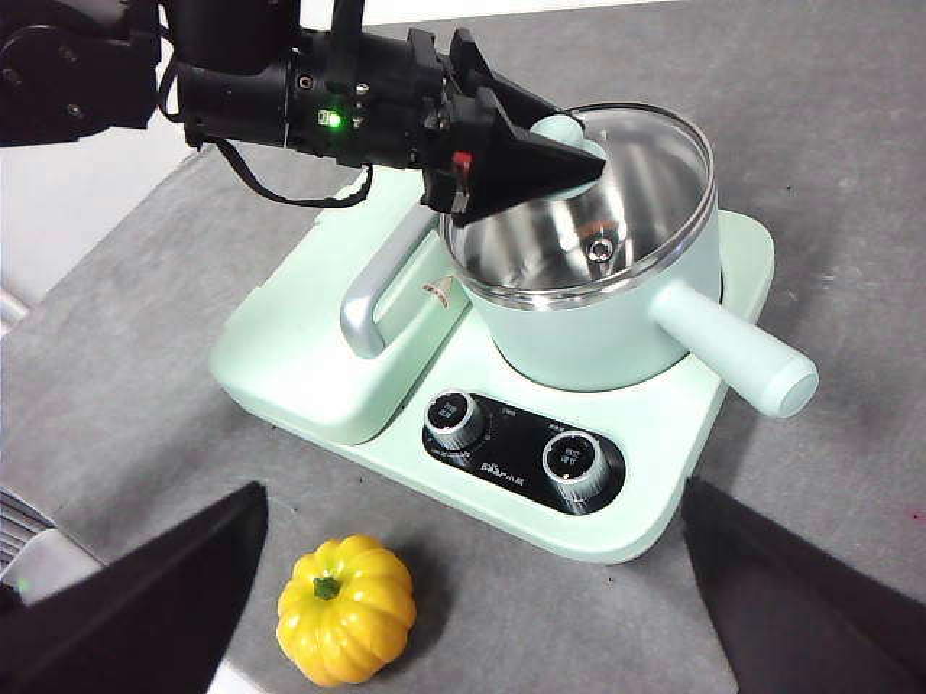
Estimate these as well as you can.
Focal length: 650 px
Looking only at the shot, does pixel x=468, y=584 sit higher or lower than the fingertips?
lower
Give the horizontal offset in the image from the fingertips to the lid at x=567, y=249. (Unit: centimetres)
right 5.7 centimetres
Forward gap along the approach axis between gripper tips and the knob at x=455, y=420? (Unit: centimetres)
24.7 centimetres
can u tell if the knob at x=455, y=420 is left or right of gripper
left
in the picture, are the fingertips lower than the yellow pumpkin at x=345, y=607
no
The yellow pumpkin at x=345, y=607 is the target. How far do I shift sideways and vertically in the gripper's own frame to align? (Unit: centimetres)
left 7.3 centimetres / down 19.7 centimetres
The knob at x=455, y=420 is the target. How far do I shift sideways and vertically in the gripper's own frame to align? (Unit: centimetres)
left 1.2 centimetres / down 11.3 centimetres
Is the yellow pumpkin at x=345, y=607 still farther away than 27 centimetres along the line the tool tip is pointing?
no
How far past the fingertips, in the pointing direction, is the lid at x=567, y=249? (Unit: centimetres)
28.8 centimetres
